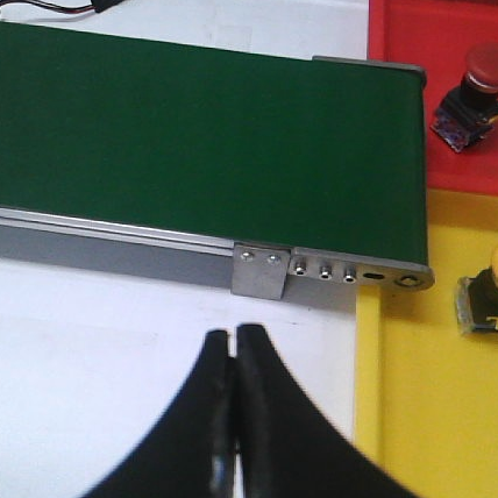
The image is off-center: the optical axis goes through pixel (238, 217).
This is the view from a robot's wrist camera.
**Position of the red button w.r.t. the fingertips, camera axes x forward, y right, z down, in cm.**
(27.0, 17.2, -13.6)

